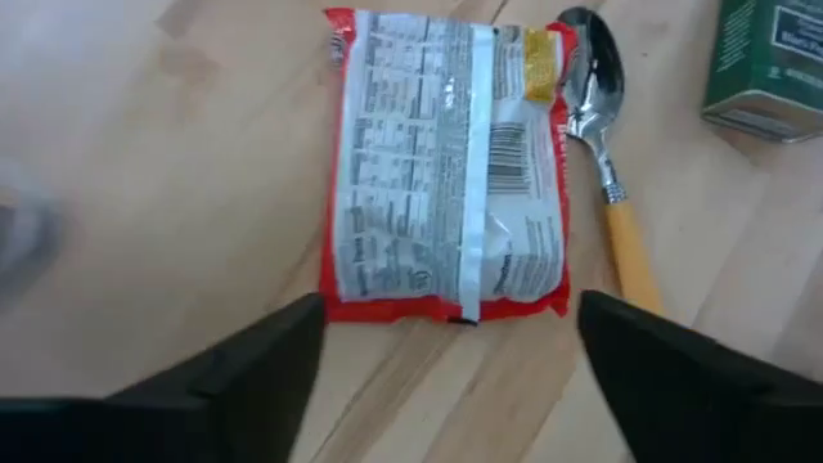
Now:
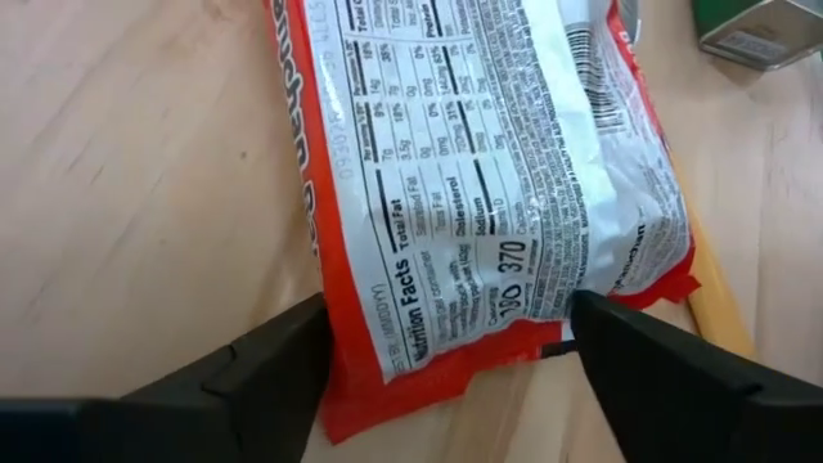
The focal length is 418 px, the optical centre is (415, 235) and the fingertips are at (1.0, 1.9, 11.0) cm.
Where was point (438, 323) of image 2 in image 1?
[374, 278]
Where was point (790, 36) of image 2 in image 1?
[793, 119]
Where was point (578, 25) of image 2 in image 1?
[504, 123]
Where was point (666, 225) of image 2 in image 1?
[535, 259]
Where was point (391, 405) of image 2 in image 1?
[347, 314]
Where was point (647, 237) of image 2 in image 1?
[516, 263]
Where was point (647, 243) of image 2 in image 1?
[519, 267]
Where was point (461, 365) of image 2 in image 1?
[392, 309]
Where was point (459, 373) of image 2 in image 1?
[391, 312]
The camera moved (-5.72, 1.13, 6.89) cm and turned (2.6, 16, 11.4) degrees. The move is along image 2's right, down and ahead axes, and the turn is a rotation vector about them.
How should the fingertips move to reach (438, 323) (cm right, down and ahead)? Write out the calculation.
Same point in image 1: (374, 278)
Lens distortion: small
Without the rotation = (374, 278) rotated by (-2.6, -16, -11.4) degrees = (262, 321)
Parallax in x = 262 - 438 = -176 px
Pixels from centre = 262 - 415 = -153 px
Depth = (focal length * move right - pixels from centre * move ahead) / parallax = (418 * (-5.72) - (-153) * 6.89) / (-176) = (-2390.96 - (-1054.17)) / (-176) = -1336.79 / (-176) = 7.6 cm
Right of the camera = (x - centre x) * depth / focal length = (438 - 415) * 7.6 / 418 = 0.4 cm
Down from the camera = (y - centre y) * depth / focal length = (323 - 235) * 7.6 / 418 = 1.6 cm
From the fingertips = (right, down, depth) - fingertips = (0.4, 1.6, 7.6) - (1.0, 1.9, 11.0) = (-0.6, -0.3, -3.4) cm
Would the fingertips close on that exact spot? maybe
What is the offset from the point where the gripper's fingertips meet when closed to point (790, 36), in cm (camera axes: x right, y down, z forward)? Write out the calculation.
Same point in image 1: (793, 119)
Lens distortion: small
Without the rotation = (793, 119) rotated by (-2.6, -16, -11.4) degrees = (596, 108)
Parallax in x = 596 - 790 = -194 px
Pixels from centre = 596 - 415 = 181 px
Depth = (focal length * move right - pixels from centre * move ahead) / parallax = (418 * (-5.72) - 181 * 6.89) / (-194) = (-2390.96 - 1247.09) / (-194) = -3638.05 / (-194) = 18.8 cm
Right of the camera ~ 17.1 cm
Down from the camera ~ -9.0 cm
From the fingertips = (right, down, depth) - fingertips = (17.1, -9.0, 18.8) - (1.0, 1.9, 11.0) = (16.1, -10.9, 7.8) cm
Would the fingertips close on that exact spot? no
